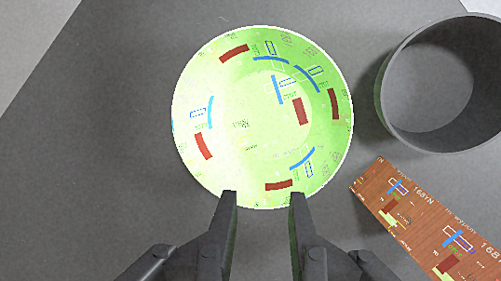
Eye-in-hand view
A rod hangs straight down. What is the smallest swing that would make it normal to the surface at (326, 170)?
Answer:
77 degrees.
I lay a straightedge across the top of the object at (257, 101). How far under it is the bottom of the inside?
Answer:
7.0 centimeters.
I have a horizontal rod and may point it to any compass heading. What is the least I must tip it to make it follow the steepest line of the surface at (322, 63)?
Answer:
75 degrees.
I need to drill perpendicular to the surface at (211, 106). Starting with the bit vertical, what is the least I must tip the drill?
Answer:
57 degrees.
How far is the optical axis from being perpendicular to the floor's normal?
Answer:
75 degrees.
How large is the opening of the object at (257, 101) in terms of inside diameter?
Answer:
17.0 centimeters.
